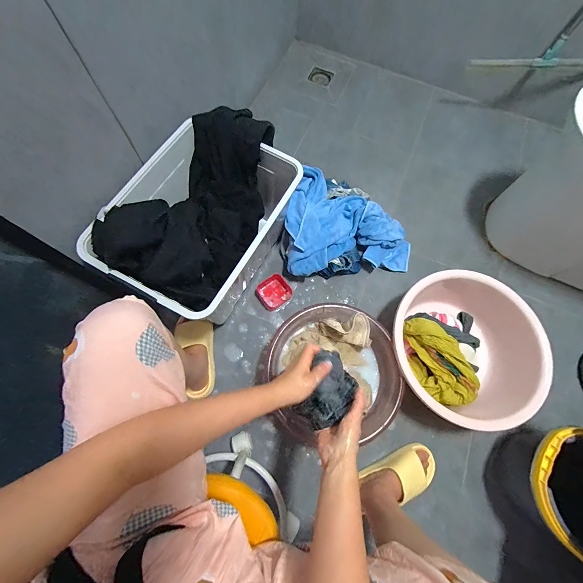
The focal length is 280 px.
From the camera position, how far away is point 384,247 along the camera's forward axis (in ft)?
2.792

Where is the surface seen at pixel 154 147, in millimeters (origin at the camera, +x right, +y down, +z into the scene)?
(-315, -331, 637)

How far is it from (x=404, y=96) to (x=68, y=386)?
4.437ft

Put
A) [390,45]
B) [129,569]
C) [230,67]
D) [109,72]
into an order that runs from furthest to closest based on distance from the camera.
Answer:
[390,45], [230,67], [109,72], [129,569]

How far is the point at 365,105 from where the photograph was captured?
1087mm

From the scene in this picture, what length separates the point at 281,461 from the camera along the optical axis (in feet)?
2.357

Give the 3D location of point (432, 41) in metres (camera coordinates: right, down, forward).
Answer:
(0.510, -0.903, 1.004)

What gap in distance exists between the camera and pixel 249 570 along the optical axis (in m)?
0.385

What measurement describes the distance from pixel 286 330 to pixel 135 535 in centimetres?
46.5

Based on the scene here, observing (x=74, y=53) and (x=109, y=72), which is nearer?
(x=74, y=53)

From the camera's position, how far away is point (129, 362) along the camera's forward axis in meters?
0.342

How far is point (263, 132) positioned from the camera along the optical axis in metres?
0.652

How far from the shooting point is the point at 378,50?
1071mm

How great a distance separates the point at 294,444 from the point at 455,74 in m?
1.381

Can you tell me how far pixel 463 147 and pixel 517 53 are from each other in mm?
289

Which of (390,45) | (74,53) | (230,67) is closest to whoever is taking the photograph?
(74,53)

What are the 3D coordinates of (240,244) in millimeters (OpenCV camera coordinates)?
(-120, -111, 656)

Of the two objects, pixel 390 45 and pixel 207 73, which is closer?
pixel 207 73

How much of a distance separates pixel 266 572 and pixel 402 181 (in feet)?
3.638

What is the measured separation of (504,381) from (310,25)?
52.06 inches

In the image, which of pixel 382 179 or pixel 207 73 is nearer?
pixel 207 73

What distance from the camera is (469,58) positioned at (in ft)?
3.234

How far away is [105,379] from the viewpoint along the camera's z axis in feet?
1.111
